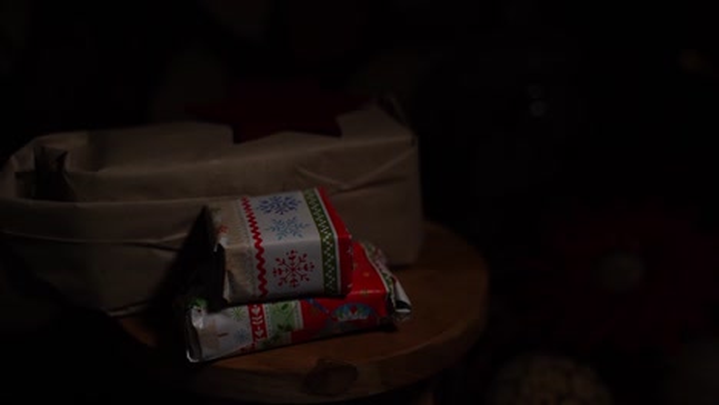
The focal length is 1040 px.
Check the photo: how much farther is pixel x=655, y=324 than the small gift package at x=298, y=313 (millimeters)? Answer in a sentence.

The depth gap between the small gift package at x=298, y=313 and the farther pixel x=655, y=324 is 232 mm.

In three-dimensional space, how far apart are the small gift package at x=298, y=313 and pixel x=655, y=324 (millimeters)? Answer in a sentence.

A straight line from the small gift package at x=298, y=313 to pixel x=655, y=324 would be 374 mm long.

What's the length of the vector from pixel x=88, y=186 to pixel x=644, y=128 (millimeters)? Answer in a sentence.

Taking depth into account, pixel x=88, y=186 and pixel x=644, y=128 are 542 mm apart.

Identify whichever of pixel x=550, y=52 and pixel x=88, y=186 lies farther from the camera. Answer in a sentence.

Of pixel x=550, y=52 and pixel x=88, y=186, the one farther from the camera is pixel x=550, y=52.

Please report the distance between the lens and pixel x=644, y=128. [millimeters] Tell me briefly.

In camera coordinates, pixel x=644, y=128 has a depth of 982 mm.

